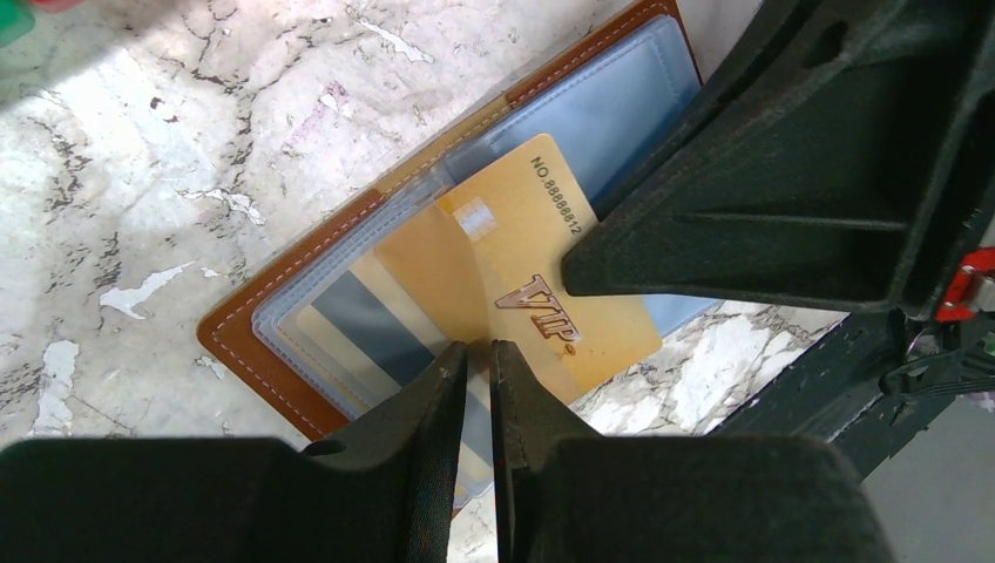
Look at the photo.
Operator: whats the distance gripper tips -> the tan credit card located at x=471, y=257
In cm, please. No need to be exact.
Robot: 3 centimetres
